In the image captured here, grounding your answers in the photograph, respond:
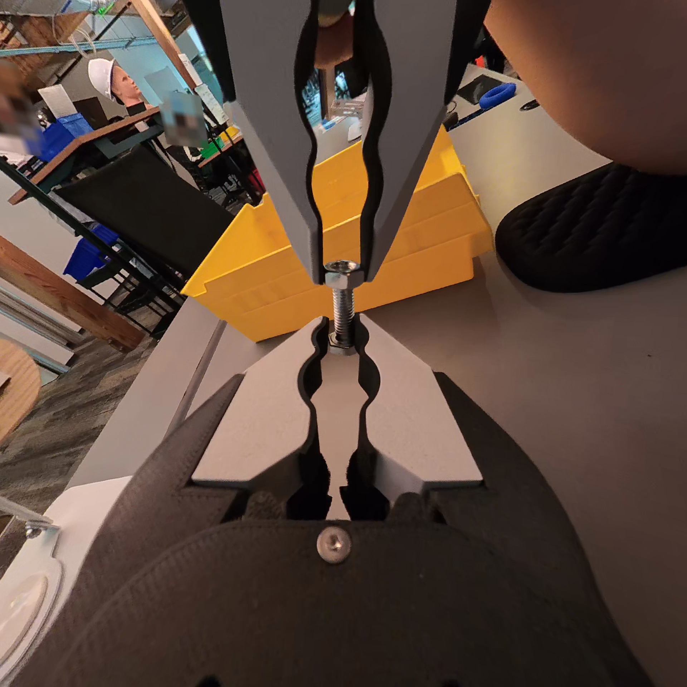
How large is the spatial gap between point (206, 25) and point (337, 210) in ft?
1.17

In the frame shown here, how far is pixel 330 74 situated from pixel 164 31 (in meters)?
5.95

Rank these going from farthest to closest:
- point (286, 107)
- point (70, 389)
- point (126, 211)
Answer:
point (70, 389), point (126, 211), point (286, 107)

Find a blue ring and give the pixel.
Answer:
[496,94]

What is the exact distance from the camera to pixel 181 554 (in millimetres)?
49

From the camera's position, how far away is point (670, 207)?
197 millimetres

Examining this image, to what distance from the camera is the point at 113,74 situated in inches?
83.09

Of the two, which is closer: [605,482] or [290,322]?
[605,482]

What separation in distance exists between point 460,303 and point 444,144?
22.4 centimetres

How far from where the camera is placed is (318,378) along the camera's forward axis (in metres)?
0.11

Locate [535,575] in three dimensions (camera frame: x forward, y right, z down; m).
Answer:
(0.049, 0.033, 0.040)

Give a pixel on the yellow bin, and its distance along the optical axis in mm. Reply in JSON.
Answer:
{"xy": [409, 238], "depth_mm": 232}

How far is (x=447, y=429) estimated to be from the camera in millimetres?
75

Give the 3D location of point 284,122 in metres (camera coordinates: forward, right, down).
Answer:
(0.090, -0.019, -0.069)

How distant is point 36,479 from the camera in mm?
1974

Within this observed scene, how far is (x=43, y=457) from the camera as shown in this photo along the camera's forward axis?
7.014ft

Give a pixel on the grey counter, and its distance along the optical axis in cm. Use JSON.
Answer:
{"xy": [539, 390], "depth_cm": 18.0}

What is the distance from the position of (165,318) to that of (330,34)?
276.2cm

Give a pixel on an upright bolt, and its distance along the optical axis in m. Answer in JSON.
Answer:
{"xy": [342, 316], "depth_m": 0.128}

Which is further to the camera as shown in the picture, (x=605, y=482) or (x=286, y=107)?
(x=605, y=482)

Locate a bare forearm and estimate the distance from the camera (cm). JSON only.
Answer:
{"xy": [594, 74], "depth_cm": 16.5}

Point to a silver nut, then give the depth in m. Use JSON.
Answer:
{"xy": [344, 276], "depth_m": 0.116}

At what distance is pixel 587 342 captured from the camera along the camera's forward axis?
185mm
